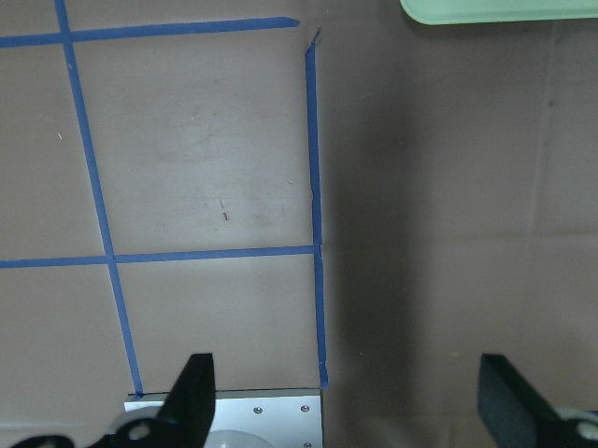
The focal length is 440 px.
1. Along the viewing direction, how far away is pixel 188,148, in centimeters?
approx. 46.7 cm
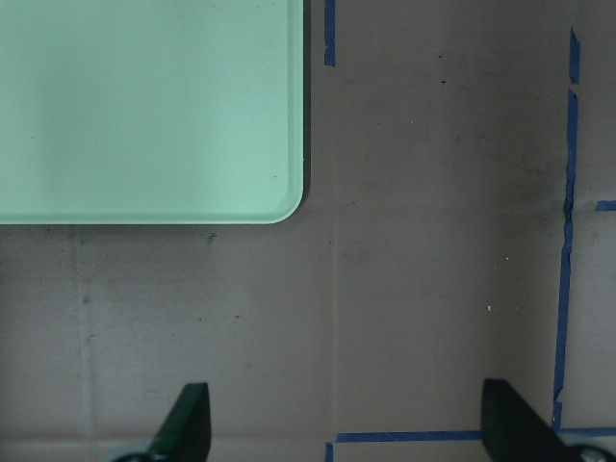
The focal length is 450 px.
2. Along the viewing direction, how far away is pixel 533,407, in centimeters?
approx. 46.1 cm
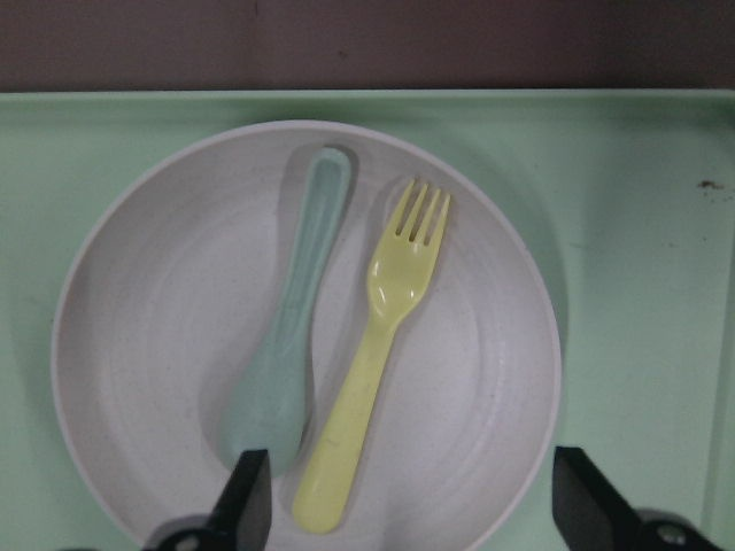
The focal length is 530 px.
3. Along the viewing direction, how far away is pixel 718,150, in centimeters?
approx. 22.4 cm
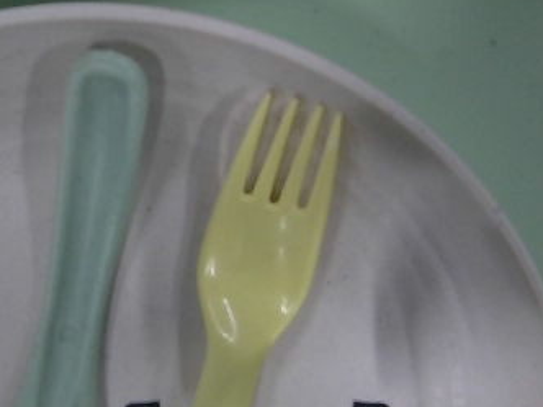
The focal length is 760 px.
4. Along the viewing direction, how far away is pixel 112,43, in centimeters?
approx. 15.3 cm
